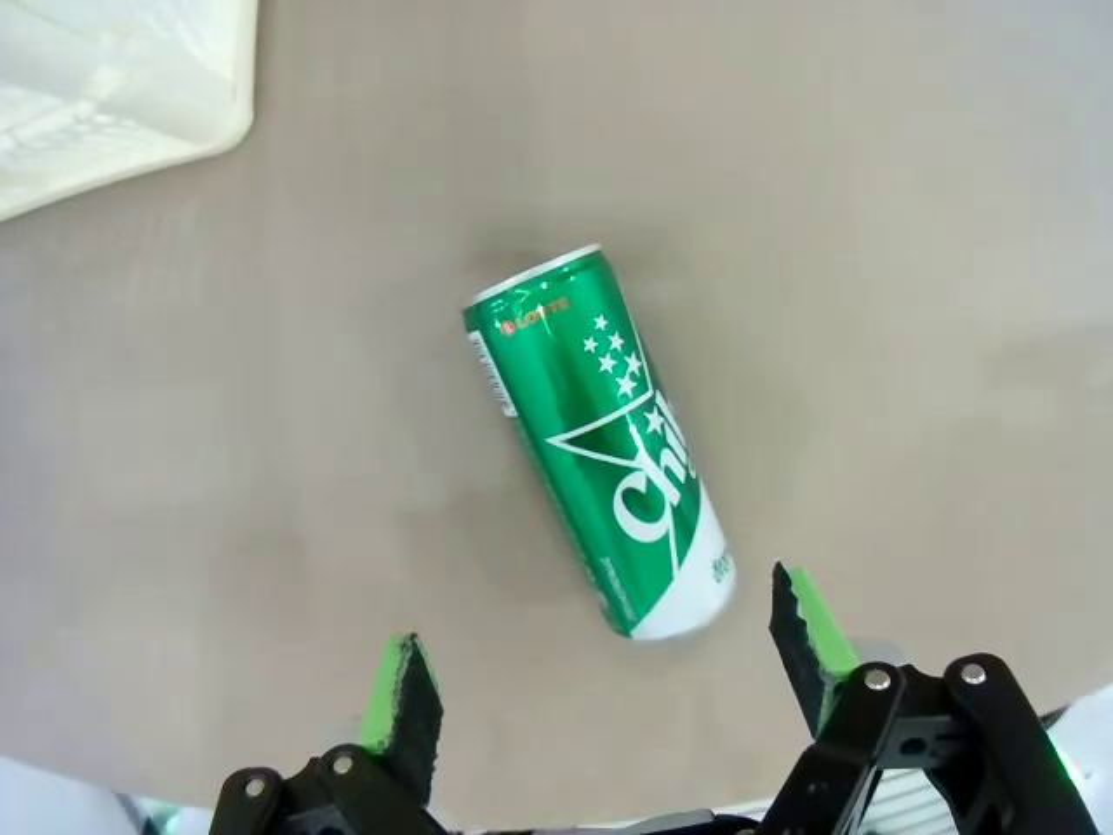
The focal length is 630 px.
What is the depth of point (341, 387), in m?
0.23
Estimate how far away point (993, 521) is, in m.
0.26
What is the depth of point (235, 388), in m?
0.23
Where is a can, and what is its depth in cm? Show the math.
Location: (600, 444)
Endpoints: (545, 479), (676, 421)
Apparent size = sqrt((676 - 545)^2 + (479 - 421)^2) = 143 px
Real size ≈ 4.6 cm
Distance from the camera = focal length * real size / apparent size = 630 * 4.6 / 143 = 20.3 cm
